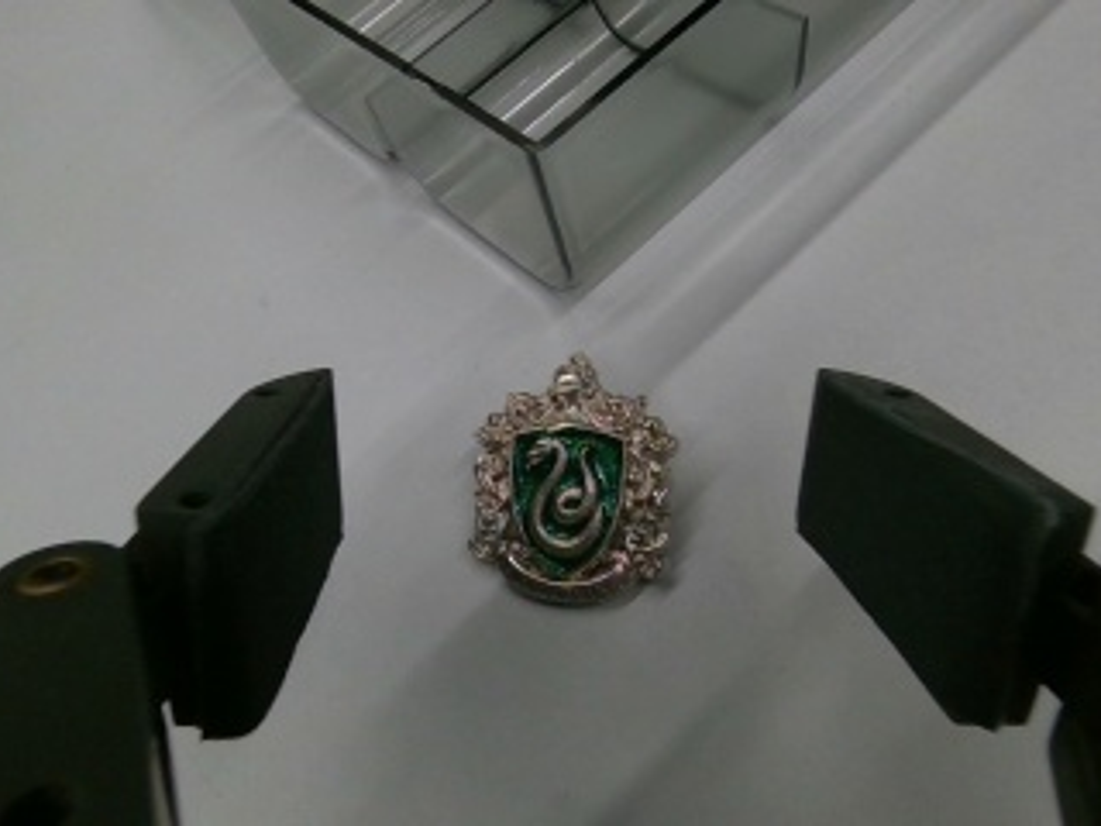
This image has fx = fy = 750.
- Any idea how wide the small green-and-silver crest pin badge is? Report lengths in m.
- approx. 0.032 m
